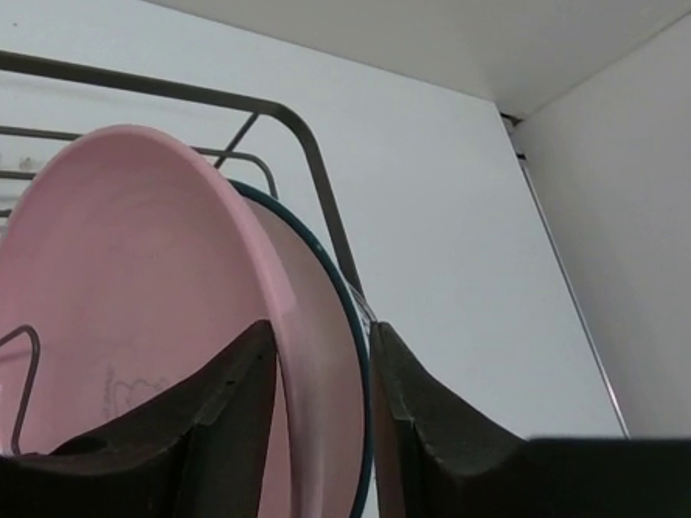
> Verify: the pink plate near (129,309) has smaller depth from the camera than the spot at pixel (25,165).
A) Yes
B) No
A) Yes
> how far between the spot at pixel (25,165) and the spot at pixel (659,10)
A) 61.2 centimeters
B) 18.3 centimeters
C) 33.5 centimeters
A) 61.2 centimeters
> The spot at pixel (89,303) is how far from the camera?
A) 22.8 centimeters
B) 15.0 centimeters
A) 22.8 centimeters
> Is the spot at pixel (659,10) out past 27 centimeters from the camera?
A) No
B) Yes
B) Yes
